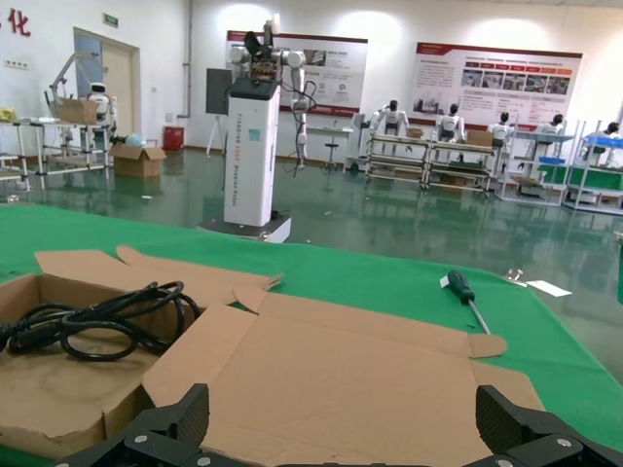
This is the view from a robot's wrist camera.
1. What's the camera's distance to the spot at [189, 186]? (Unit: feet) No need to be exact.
15
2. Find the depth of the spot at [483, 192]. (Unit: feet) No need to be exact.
19
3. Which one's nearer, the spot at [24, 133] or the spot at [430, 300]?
spot at [430, 300]
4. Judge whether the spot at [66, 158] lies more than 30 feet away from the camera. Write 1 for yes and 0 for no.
0
